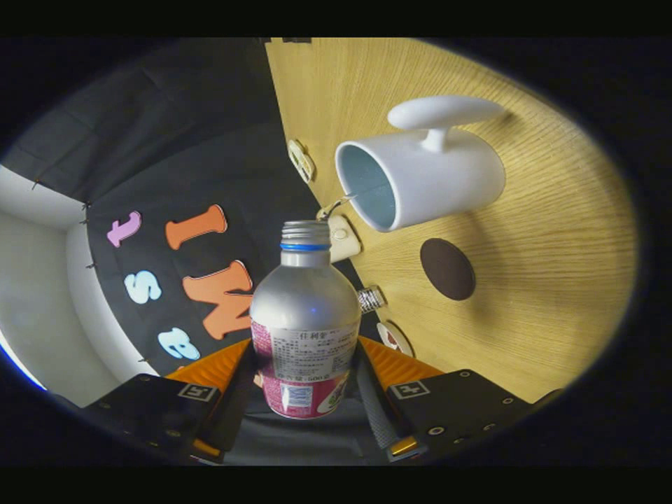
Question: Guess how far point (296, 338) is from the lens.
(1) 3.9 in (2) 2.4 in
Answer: (1)

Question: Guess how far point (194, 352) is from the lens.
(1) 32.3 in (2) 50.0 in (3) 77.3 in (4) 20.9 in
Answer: (1)

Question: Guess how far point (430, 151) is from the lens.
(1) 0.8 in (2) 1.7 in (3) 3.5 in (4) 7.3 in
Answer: (3)

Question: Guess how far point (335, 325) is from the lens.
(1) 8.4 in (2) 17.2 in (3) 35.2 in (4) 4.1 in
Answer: (4)

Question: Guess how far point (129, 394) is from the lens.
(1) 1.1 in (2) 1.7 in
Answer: (2)

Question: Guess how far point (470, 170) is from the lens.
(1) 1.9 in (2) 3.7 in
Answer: (2)

